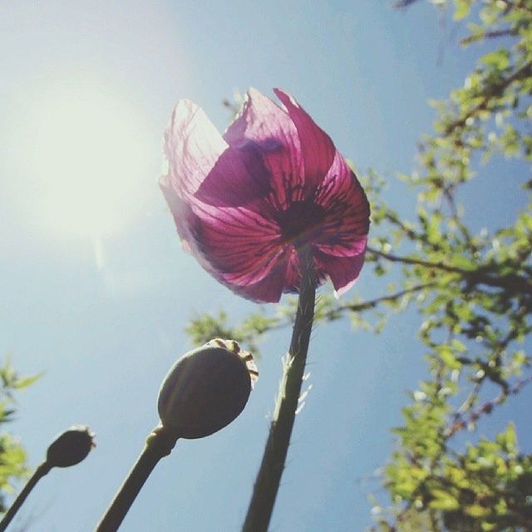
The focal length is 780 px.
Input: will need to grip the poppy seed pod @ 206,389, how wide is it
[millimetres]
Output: Best guess: 33 millimetres.
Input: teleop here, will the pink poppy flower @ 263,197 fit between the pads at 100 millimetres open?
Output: Yep.
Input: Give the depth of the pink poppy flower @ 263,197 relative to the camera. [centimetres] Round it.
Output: Looks like 34 centimetres.
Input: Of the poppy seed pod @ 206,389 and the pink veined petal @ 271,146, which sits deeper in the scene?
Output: The pink veined petal is farther.
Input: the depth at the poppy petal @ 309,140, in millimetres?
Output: Depth: 319 millimetres.
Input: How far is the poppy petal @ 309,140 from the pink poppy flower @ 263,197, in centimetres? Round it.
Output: Best guess: 4 centimetres.
